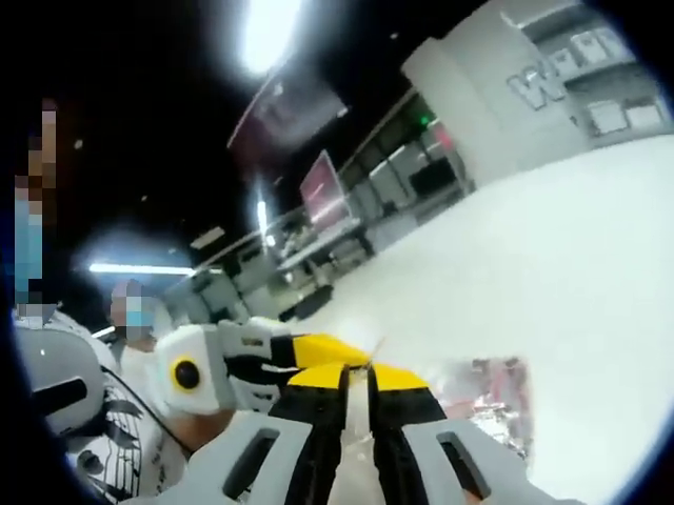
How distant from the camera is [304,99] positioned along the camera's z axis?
553mm

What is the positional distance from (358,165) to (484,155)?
2766 mm

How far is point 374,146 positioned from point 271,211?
2.569 metres

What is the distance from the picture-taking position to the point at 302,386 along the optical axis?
0.075 meters

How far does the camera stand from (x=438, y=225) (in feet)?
2.270

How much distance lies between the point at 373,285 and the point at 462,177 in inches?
103.74

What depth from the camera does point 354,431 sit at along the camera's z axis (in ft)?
0.437

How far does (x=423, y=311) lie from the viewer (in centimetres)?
25.9

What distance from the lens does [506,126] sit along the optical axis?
172.2 cm

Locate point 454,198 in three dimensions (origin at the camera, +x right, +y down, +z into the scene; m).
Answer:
(1.276, -0.793, 2.490)

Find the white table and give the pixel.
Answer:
[569,263]

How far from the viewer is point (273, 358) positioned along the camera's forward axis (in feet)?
0.449

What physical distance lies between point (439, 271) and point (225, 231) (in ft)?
15.617

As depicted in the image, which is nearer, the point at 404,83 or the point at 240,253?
the point at 404,83

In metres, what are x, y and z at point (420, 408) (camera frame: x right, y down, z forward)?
(0.025, 0.053, 0.064)

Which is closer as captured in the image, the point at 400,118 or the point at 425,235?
the point at 425,235

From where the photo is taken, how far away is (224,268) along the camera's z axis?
4105mm

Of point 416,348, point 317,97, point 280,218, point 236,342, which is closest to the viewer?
point 236,342
